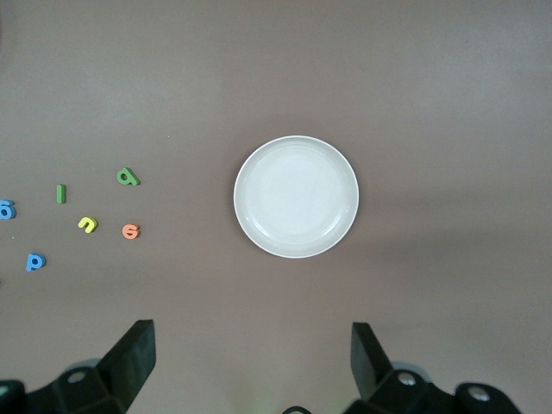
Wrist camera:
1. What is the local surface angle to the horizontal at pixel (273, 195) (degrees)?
2°.
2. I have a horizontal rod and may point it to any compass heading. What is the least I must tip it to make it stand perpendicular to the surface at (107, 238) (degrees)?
90°.
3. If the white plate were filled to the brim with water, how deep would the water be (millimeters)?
19 mm.
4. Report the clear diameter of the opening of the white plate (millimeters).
187 mm.
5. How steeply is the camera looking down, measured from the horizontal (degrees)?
78°.
